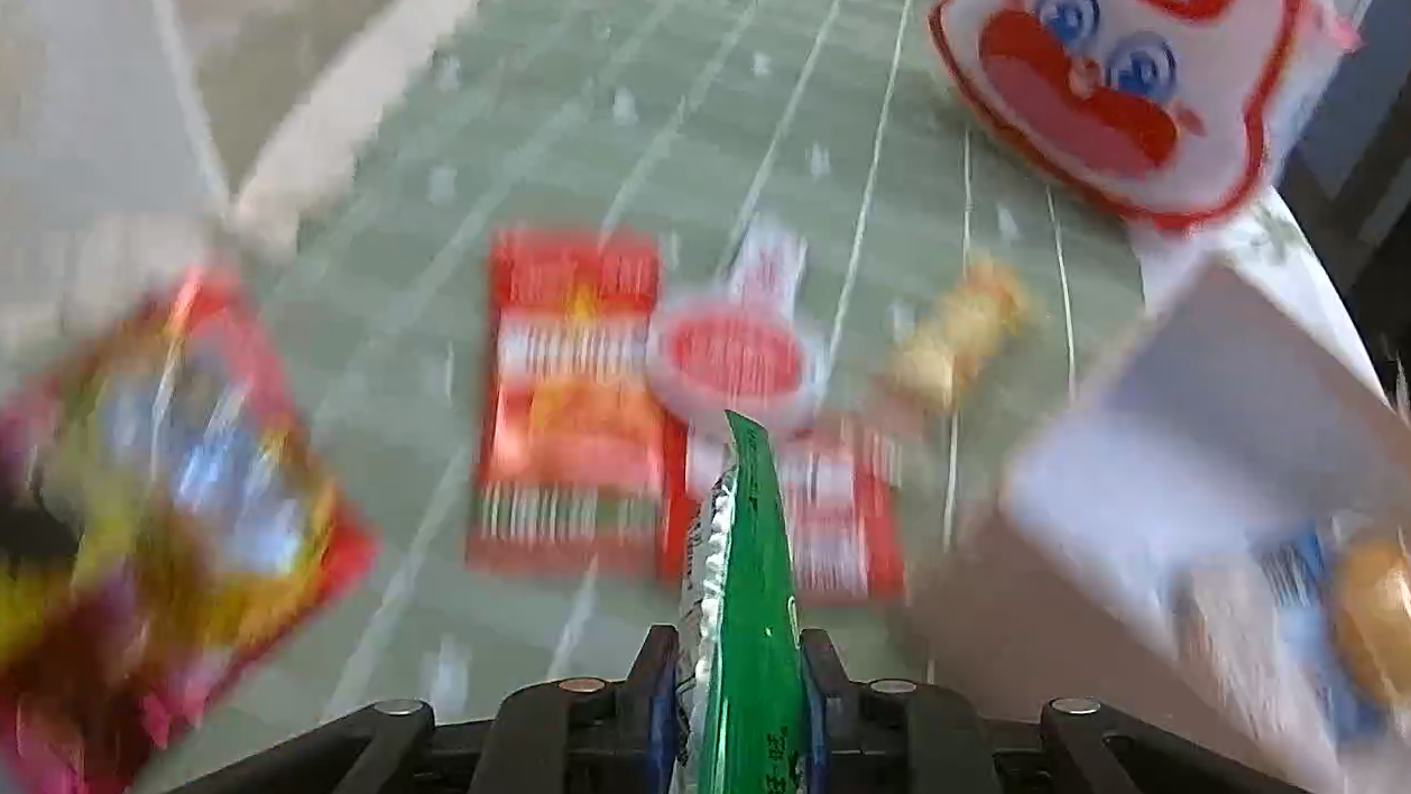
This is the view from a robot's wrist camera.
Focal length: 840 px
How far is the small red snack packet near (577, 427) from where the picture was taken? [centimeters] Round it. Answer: 26
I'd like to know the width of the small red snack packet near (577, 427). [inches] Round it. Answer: 2
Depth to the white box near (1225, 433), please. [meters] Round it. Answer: 0.32
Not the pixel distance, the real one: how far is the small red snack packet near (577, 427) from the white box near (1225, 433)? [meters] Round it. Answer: 0.27
